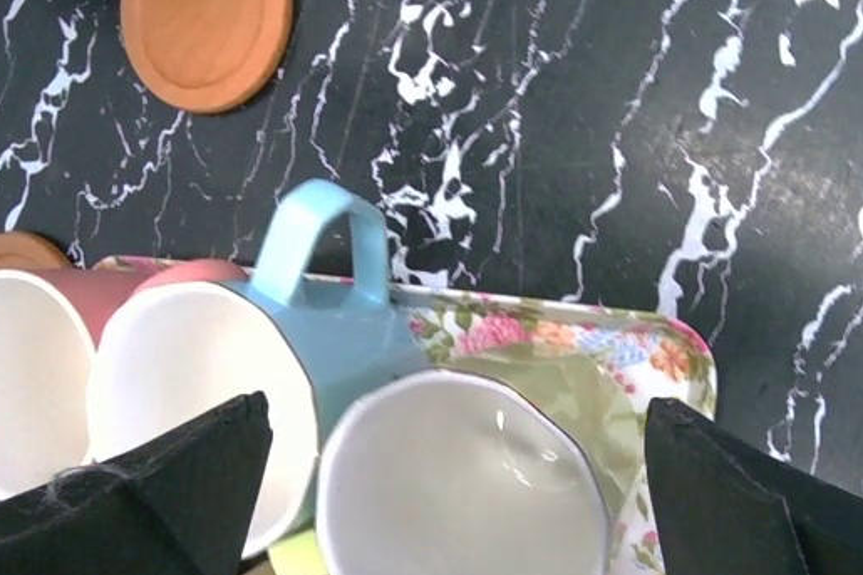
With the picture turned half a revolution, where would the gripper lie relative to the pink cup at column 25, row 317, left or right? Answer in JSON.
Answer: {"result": "left"}
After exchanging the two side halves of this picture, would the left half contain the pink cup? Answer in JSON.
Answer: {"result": "no"}
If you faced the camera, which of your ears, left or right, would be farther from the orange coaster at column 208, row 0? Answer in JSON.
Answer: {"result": "left"}
